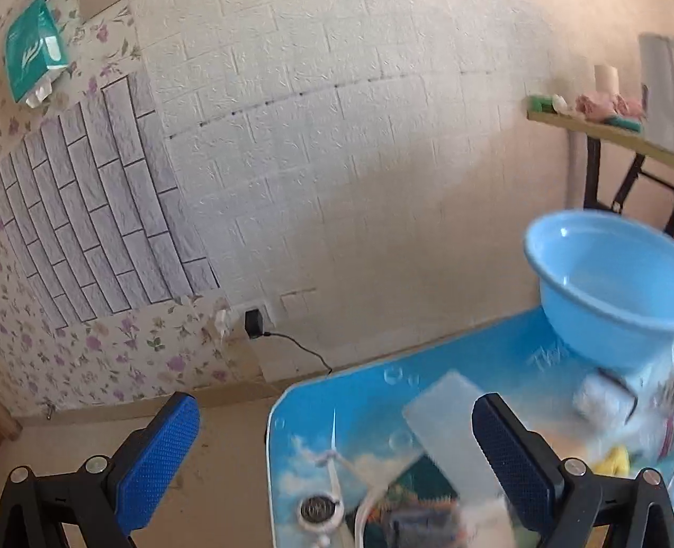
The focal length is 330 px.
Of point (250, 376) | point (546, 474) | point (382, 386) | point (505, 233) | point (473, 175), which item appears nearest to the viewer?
point (546, 474)

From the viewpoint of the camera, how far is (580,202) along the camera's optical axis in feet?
2.683

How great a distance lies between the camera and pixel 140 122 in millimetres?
575

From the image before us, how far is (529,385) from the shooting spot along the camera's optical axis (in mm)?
265

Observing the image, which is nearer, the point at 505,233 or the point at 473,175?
the point at 473,175

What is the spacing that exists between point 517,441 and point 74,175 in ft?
3.030

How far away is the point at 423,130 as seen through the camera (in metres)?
0.683

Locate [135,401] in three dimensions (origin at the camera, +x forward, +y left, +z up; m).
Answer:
(0.970, 0.752, -0.460)

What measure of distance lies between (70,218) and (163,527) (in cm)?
91.0

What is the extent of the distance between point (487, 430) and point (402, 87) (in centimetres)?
72.2

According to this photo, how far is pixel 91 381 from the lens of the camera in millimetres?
905

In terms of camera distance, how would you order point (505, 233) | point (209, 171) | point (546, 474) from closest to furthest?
point (546, 474)
point (209, 171)
point (505, 233)

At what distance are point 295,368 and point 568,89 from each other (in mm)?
1196

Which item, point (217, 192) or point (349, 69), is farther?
point (217, 192)

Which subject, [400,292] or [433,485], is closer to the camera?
[433,485]

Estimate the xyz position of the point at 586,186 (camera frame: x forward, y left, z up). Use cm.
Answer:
(68.5, -69.1, 25.9)

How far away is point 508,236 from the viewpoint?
33.37 inches

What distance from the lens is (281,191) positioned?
712mm

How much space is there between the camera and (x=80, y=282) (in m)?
0.725

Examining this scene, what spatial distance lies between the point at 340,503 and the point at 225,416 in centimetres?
90.2

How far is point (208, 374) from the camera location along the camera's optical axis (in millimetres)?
951

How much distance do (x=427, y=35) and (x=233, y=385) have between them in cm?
112.6

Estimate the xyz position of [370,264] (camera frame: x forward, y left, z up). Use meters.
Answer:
(0.835, -0.087, 0.026)
